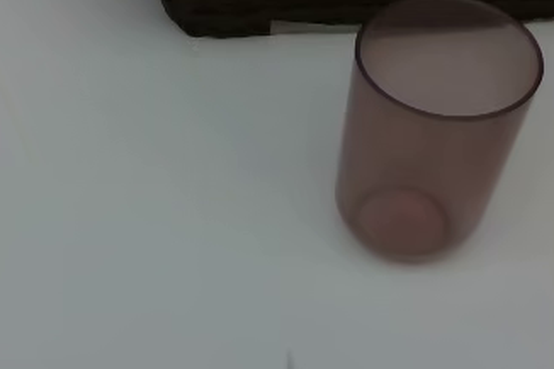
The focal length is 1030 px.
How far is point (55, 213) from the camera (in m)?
0.473
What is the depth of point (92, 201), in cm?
47.8
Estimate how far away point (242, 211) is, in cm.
47.2
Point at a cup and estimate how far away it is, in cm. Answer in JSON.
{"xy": [435, 121], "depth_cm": 37.2}
